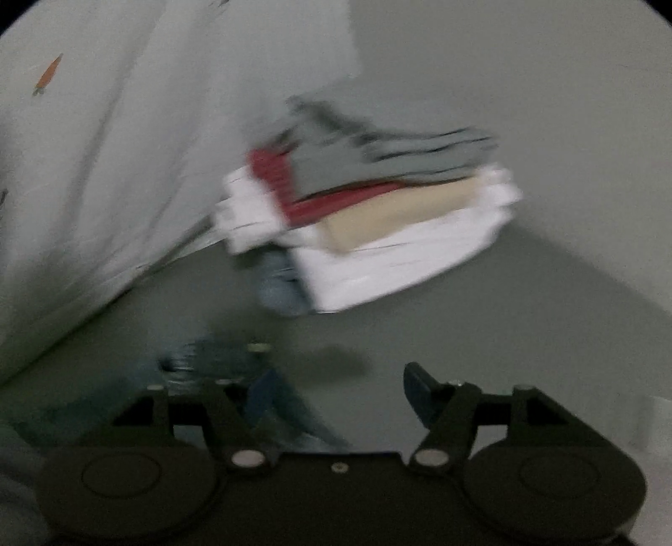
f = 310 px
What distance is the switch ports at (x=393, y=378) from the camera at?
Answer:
No switch ports in view, so I can't say.
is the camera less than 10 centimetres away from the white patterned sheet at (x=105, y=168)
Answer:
No.
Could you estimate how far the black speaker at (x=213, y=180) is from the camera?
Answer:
This photo doesn't show any black speaker.
